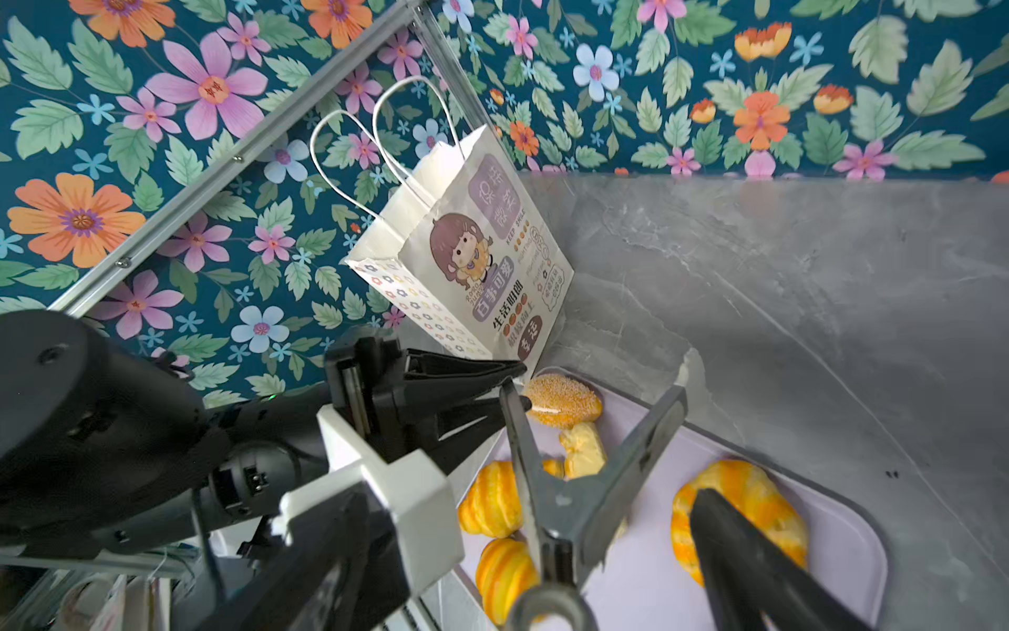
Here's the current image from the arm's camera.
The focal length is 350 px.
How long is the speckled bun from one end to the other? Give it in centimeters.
9.9
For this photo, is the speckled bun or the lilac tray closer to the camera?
lilac tray
